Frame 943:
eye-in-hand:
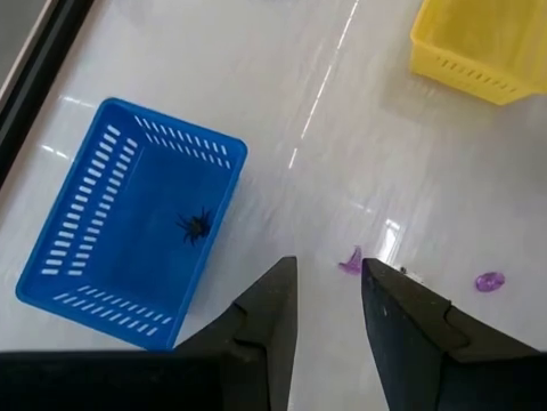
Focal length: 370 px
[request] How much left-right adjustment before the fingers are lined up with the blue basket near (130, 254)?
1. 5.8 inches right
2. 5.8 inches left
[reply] 2.
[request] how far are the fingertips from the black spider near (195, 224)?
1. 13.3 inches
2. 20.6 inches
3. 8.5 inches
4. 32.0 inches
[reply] 3.
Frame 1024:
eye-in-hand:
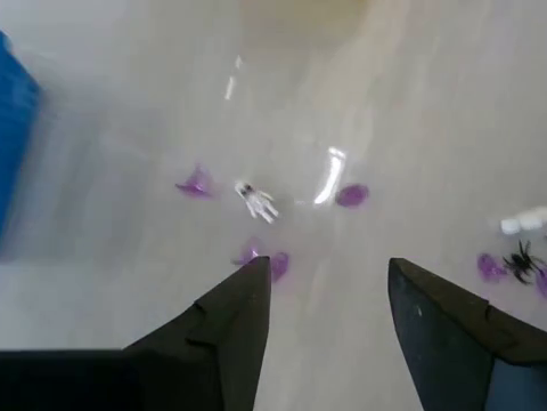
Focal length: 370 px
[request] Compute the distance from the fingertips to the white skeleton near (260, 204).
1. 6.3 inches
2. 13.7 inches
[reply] 1.
